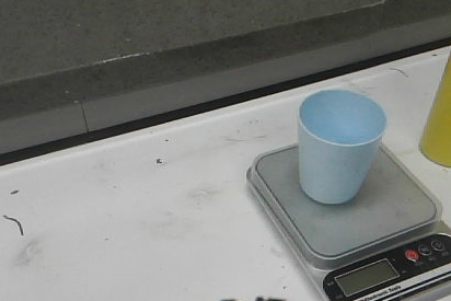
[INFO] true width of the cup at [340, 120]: 3 inches.
